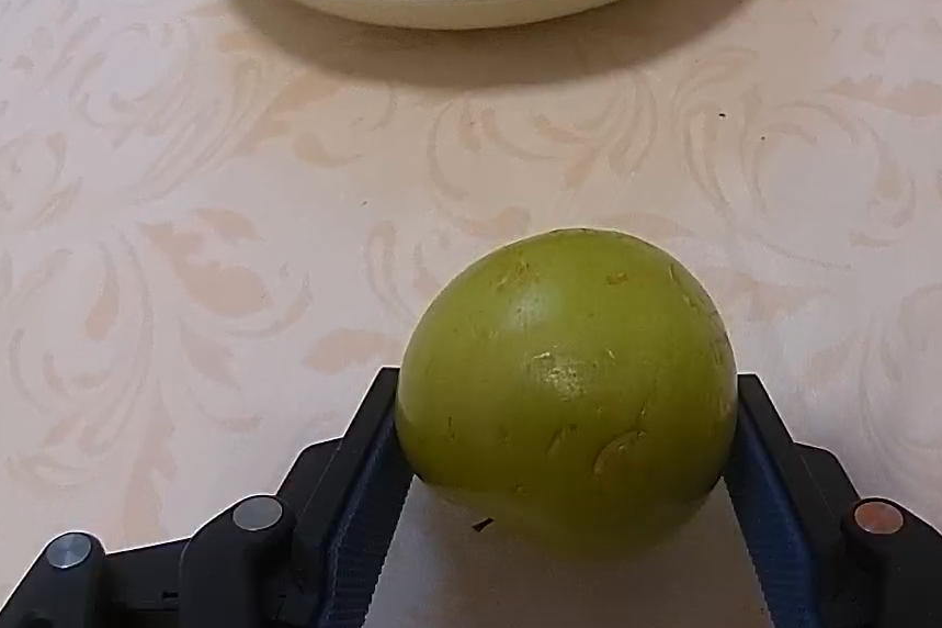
| the green apple at x=566, y=381 width (real) | 48 mm. |
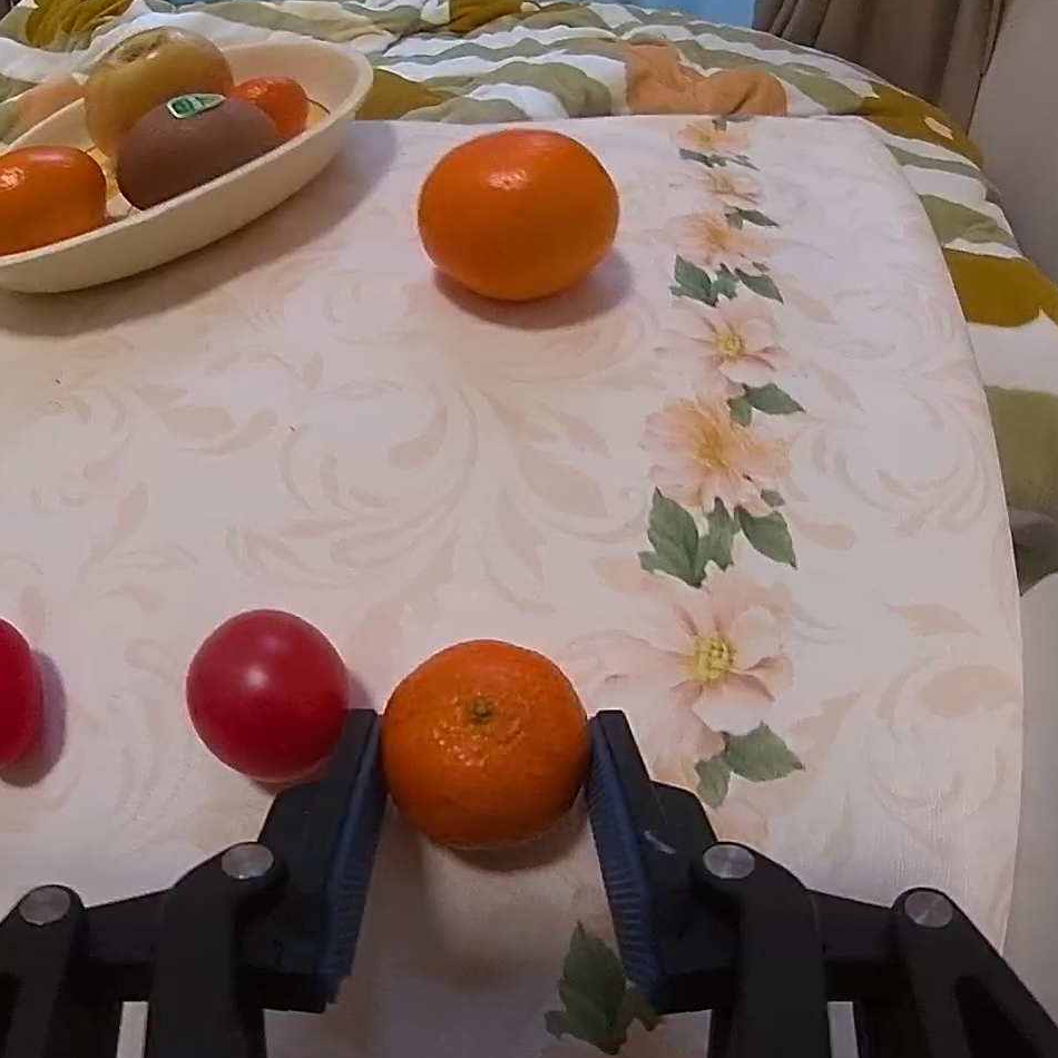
| the mandarin at x=482, y=732 width (real) | 34 mm. |
